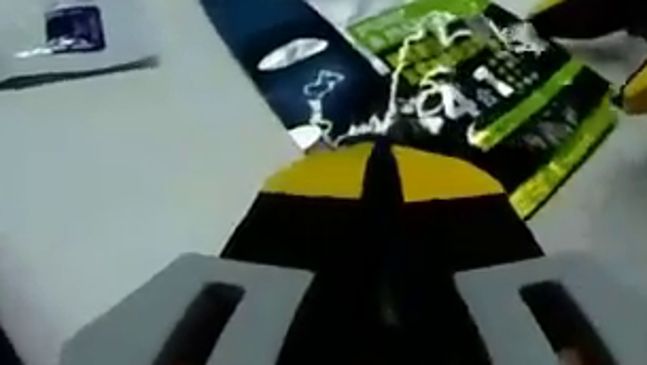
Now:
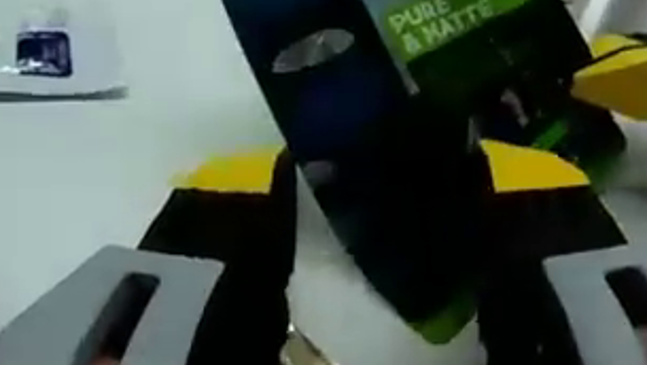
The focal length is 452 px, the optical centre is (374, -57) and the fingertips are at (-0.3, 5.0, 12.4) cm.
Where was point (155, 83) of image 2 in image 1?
[192, 46]
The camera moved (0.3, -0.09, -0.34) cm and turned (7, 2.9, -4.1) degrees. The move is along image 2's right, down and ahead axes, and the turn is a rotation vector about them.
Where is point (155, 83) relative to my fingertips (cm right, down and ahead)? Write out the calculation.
In image 1: (192, 46)
Lens distortion: too large to triangulate
Depth ≈ 14.6 cm
Right of the camera ≈ -8.0 cm
Down from the camera ≈ 5.1 cm
From the fingertips = (right, down, depth) − fingertips = (-8.0, 5.1, 14.6) − (-0.3, 5.0, 12.4) = (-7.7, 0.1, 2.2) cm
Would closing now pinch that exact spot? no
